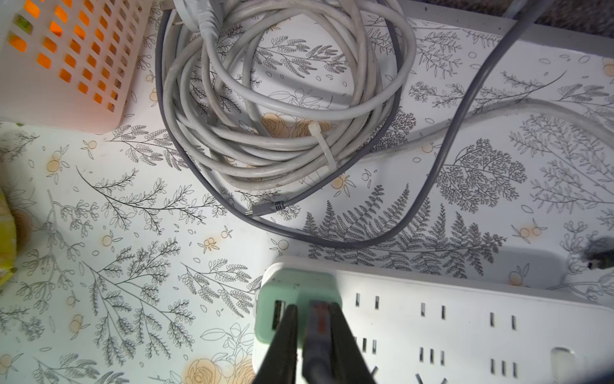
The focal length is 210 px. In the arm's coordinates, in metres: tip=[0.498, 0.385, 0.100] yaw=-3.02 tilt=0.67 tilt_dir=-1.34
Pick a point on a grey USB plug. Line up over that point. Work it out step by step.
Grey USB plug: pixel (317, 319)
Spot straight below the gripper: (311, 316)
Gap right in the picture ≈ 0.003 m
Gap up in the picture ≈ 0.002 m
Picture right, in the arm's axes = (cos(yaw), sin(yaw)) = (cos(-3.02), sin(-3.02)) = (-0.993, -0.121)
Picture up, in the arm's axes = (-sin(yaw), cos(yaw)) = (0.121, -0.993)
Move = gap right · picture right + gap up · picture up = 0.003 · (-0.993, -0.121) + 0.002 · (0.121, -0.993) = (-0.003, -0.002) m
Target = tip + move = (0.498, 0.385) + (-0.003, -0.002) = (0.495, 0.383) m
Distance to move = √((-0.003)² + (-0.002)²) = 0.004 m
Lined up before moving (within 0.02 m)? 0.004 < 0.02, so yes
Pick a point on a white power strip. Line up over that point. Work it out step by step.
White power strip: pixel (465, 292)
Spot straight below the gripper: (311, 316)
Gap right in the picture ≈ 0.098 m
Gap up in the picture ≈ 0.000 m
Picture right, in the arm's axes = (cos(yaw), sin(yaw)) = (cos(-3.02), sin(-3.02)) = (-0.993, -0.121)
Picture up, in the arm's axes = (-sin(yaw), cos(yaw)) = (0.121, -0.993)
Move = gap right · picture right + gap up · picture up = 0.098 · (-0.993, -0.121) + 0.000 · (0.121, -0.993) = (-0.097, -0.012) m
Target = tip + move = (0.498, 0.385) + (-0.097, -0.012) = (0.401, 0.373) m
Distance to move = √((-0.097)² + (-0.012)²) = 0.098 m
Lined up before moving (within 0.02 m)? 0.098 ≥ 0.02, so no
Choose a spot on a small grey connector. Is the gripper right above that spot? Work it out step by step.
Small grey connector: pixel (265, 209)
Spot straight below the gripper: (311, 316)
Gap right in the picture ≈ -0.048 m
Gap up in the picture ≈ 0.055 m
Picture right, in the arm's axes = (cos(yaw), sin(yaw)) = (cos(-3.02), sin(-3.02)) = (-0.993, -0.121)
Picture up, in the arm's axes = (-sin(yaw), cos(yaw)) = (0.121, -0.993)
Move = gap right · picture right + gap up · picture up = -0.048 · (-0.993, -0.121) + 0.055 · (0.121, -0.993) = (0.054, -0.049) m
Target = tip + move = (0.498, 0.385) + (0.054, -0.049) = (0.552, 0.336) m
Distance to move = √(0.054² + (-0.049)²) = 0.073 m
Lined up (within 0.02 m)? 0.073 ≥ 0.02, so no
